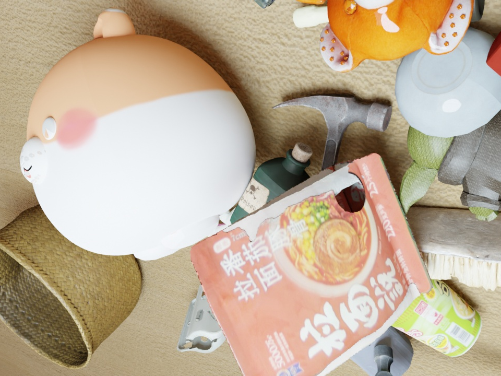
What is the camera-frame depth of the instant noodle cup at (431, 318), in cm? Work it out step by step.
Opposite edges: (414, 299), (470, 348)
True size parallel to the image plane ≈ 9.6 cm
Size in the image = √((470 − 414)² + (348 − 299)²) = 74 px
Focal length ≈ 480 px
Depth = focal length × true size ÷ size in the image = 480 × 9.6 ÷ 74 = 62.3 cm
